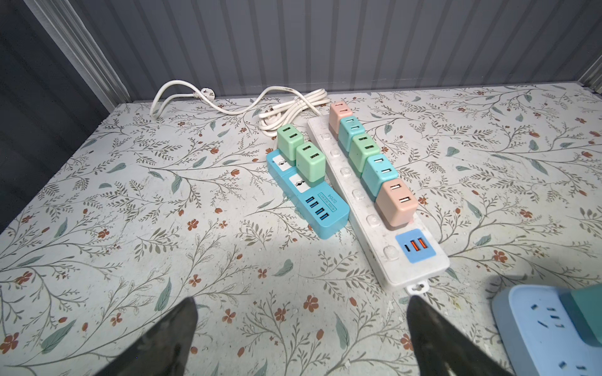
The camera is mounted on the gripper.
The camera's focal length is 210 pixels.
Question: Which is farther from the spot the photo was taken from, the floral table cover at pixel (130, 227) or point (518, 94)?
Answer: I'd go with point (518, 94).

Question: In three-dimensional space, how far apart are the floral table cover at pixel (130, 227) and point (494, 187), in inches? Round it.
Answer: That's roughly 22in.

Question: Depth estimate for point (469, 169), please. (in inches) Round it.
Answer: 14in or so.

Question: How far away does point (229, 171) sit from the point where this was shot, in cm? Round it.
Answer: Depth: 37cm.

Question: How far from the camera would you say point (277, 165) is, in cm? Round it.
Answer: 33cm, roughly.

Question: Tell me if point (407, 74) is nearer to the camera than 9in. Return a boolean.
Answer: False

